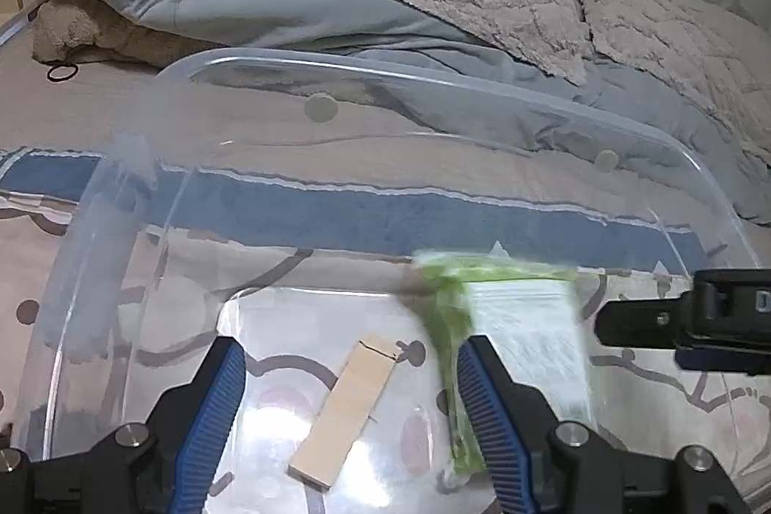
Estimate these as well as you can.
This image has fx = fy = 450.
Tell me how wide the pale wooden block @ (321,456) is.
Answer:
32mm.
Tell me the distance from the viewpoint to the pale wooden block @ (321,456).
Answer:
279mm.
